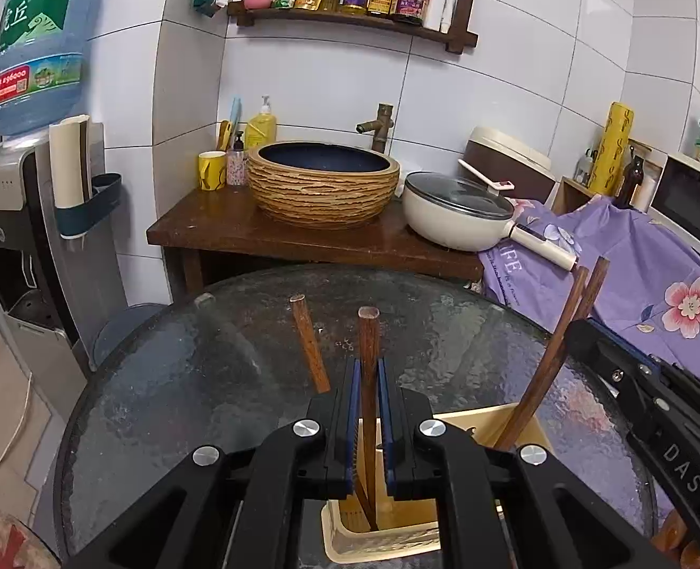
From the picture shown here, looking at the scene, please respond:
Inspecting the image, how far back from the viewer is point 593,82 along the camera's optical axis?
2.607 ft

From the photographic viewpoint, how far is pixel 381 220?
824 mm

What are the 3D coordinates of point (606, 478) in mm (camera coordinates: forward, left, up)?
(268, -330, -259)

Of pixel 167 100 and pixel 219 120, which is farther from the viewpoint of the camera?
pixel 219 120

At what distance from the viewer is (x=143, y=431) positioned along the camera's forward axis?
0.281m

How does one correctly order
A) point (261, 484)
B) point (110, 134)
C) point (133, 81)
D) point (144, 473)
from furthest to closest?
point (110, 134) > point (133, 81) > point (144, 473) > point (261, 484)

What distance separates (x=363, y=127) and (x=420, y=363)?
668 mm

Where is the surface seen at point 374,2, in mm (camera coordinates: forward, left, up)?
(664, -52, 797)

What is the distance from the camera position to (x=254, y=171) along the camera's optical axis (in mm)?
676

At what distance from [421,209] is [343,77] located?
0.535 m

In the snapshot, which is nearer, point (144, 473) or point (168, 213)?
point (144, 473)

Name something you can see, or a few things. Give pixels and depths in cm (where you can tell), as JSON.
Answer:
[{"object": "purple flowered cloth", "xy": [652, 274]}, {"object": "water dispenser", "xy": [26, 189]}, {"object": "cream slotted utensil holder", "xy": [371, 546]}, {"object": "white pot", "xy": [452, 216], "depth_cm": 66.2}, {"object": "upright brown wooden chopstick", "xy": [369, 339]}, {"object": "round dark glass table", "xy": [201, 376]}]

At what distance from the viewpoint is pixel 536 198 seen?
83.7 centimetres

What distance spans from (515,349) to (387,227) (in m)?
0.441

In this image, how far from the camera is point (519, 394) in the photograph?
0.397 metres

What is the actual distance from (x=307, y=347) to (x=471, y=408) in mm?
314

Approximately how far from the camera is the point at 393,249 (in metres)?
0.704

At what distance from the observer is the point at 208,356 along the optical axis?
0.391 metres
